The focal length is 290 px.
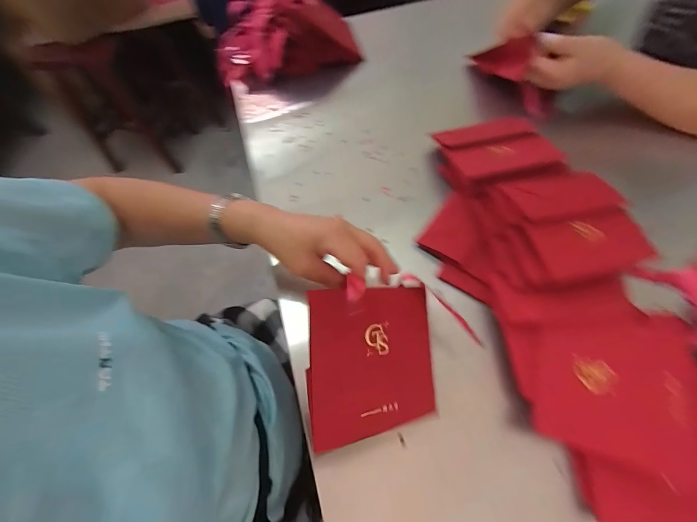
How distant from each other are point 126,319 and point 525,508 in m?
0.482

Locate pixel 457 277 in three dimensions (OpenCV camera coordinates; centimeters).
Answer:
(14.0, 2.1, 37.9)

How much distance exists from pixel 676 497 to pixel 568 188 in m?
0.319

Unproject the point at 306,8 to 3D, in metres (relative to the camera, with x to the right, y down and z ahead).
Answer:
(-0.079, -0.481, 0.560)

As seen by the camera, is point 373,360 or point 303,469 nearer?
point 373,360

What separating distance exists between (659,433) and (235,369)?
431mm

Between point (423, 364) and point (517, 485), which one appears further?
point (517, 485)

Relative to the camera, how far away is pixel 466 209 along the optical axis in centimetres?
39.5

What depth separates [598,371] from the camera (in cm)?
29.3

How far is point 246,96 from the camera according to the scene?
59.8 centimetres

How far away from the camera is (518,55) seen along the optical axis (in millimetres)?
488

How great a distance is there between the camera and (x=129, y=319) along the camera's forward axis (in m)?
0.238

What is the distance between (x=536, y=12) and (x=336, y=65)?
46.2 cm

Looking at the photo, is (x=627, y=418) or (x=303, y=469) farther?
(x=303, y=469)

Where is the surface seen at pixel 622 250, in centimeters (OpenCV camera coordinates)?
(30.5, -1.1, 32.7)

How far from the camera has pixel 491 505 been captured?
1.220ft

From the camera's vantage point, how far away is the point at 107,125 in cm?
150.0

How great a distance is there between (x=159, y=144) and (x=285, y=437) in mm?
1686

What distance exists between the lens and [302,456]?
419 millimetres

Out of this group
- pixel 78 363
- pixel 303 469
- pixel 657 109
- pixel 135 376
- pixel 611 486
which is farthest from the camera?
pixel 657 109

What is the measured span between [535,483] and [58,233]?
56.7 cm

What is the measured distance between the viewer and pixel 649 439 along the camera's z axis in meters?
0.272

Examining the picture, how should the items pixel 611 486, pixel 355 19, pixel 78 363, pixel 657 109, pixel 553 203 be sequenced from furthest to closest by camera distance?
pixel 355 19, pixel 657 109, pixel 553 203, pixel 611 486, pixel 78 363
